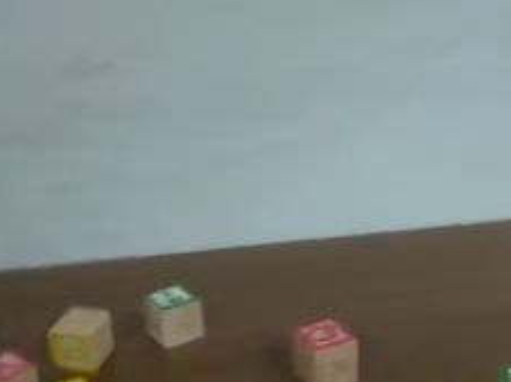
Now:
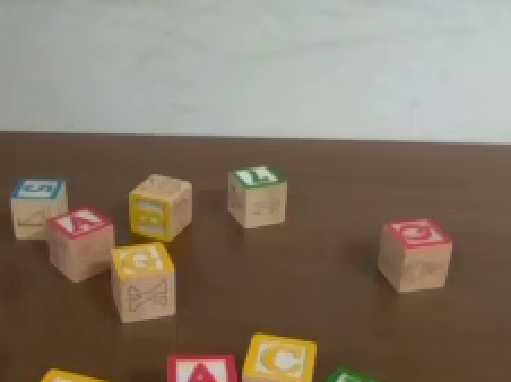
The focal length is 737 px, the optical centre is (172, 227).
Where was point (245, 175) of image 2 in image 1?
[160, 297]
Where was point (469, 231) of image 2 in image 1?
[376, 321]
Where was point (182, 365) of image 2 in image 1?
out of view
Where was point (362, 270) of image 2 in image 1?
[280, 375]
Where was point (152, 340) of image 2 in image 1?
out of view
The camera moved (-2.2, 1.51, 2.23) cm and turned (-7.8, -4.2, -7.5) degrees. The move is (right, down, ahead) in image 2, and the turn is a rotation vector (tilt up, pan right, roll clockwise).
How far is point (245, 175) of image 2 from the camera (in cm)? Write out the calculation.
Same point in image 1: (160, 297)
Lens distortion: small
Without the rotation = (160, 297) rotated by (7.8, 4.2, 7.5) degrees = (211, 198)
Disparity in x = 211 - 245 = -34 px
Pixels from centre = 211 - 172 = 39 px
Depth = (focal length × move right - pixels from centre × move ahead) / disparity = (737 × (-2.2) - 39 × 2.23) / (-34) = (-1621.4 - 86.97) / (-34) = -1708.37 / (-34) = 50.2 cm
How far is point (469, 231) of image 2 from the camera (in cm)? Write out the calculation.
Same point in image 1: (376, 321)
Lens distortion: small
Without the rotation = (376, 321) rotated by (7.8, 4.2, 7.5) degrees = (425, 251)
Disparity in x = 425 - 469 = -44 px
Pixels from centre = 425 - 172 = 253 px
Depth = (focal length × move right - pixels from centre × move ahead) / disparity = (737 × (-2.2) - 253 × 2.23) / (-44) = (-1621.4 - 564.19) / (-44) = -2185.59 / (-44) = 49.7 cm
